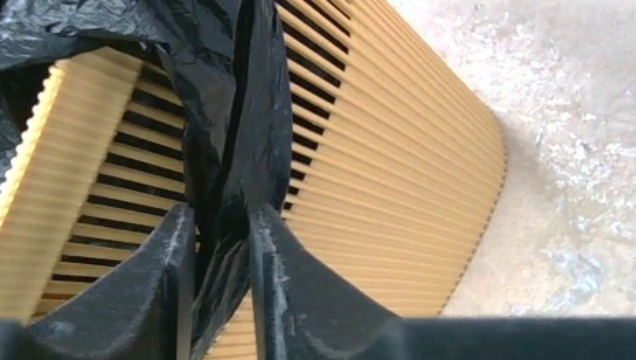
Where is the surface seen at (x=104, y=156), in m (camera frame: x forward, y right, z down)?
(0.127, -0.048, -0.005)

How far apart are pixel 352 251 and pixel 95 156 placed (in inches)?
5.82

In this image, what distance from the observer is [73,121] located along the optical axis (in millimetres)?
118

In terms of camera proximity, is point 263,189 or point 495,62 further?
point 495,62

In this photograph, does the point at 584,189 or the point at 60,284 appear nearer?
the point at 60,284

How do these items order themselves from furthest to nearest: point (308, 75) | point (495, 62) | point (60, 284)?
1. point (495, 62)
2. point (308, 75)
3. point (60, 284)

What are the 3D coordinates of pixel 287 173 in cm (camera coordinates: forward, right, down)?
(16.5, -0.9, -0.2)

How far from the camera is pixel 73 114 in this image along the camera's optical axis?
0.117 m

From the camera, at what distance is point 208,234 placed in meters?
0.142

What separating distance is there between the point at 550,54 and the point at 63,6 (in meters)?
0.317

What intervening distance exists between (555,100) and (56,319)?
1.107ft

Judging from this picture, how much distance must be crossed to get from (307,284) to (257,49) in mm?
68

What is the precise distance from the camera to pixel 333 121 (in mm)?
211

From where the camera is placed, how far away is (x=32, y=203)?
4.67 inches

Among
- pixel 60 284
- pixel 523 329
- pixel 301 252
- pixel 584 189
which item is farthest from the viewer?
pixel 584 189

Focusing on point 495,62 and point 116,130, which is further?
point 495,62

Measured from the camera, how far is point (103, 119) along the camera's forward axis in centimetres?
12.2

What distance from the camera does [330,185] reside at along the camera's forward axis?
222 millimetres

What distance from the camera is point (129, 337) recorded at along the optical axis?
6.7cm

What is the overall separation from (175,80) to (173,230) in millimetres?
32

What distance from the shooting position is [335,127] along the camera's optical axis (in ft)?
0.695

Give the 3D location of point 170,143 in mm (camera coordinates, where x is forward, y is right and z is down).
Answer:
(144, -37, -9)

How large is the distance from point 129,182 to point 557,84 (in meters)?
0.291
